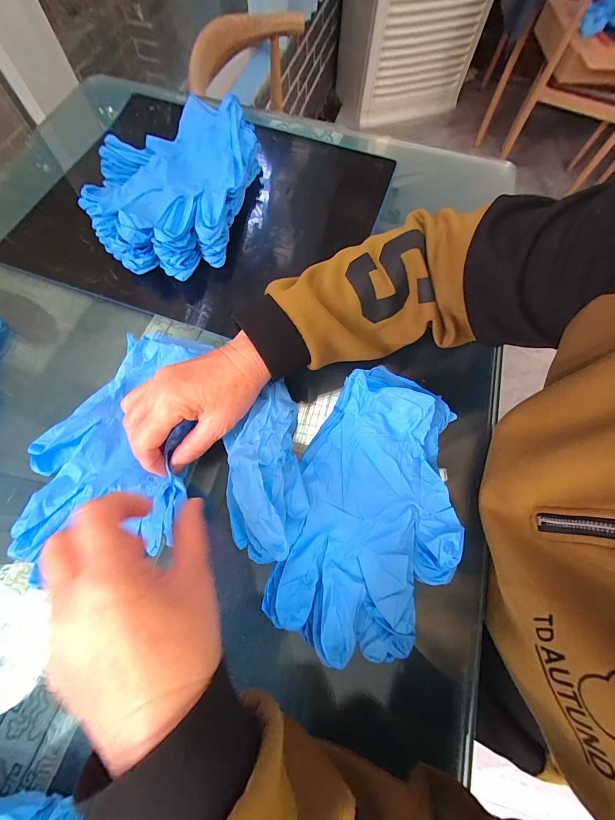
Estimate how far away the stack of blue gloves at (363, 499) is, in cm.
26.8
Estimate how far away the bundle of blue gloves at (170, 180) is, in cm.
39.1
